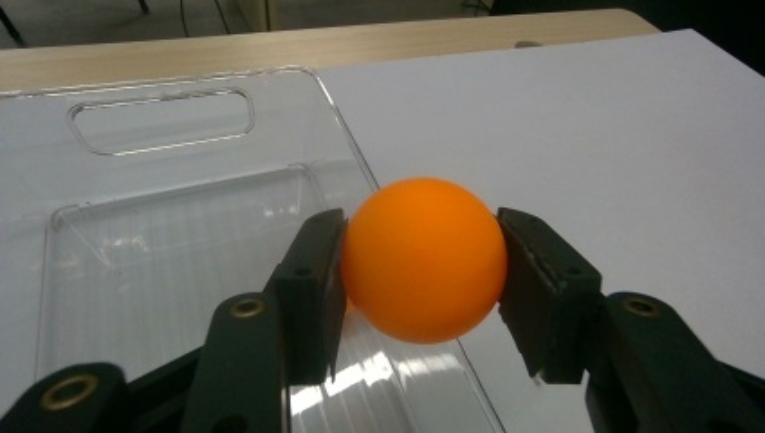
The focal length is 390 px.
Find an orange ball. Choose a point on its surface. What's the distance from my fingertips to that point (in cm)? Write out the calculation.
Where the fingertips would meet: at (416, 242), depth ≈ 11.4 cm
Orange ball: at (423, 262), depth ≈ 7.1 cm
Ahead = object depth − fingertip depth = 7.1 − 11.4 = -4.3 cm
Right of the fingertips ≈ -0.2 cm
Down from the fingertips ≈ 0.1 cm
Distance = √(ahead² + right² + down²) = √((-4.3)² + (-0.2)² + 0.1²) = 4.3 cm
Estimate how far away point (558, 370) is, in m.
0.072
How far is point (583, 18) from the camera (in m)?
0.535
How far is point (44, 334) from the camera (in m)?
0.186
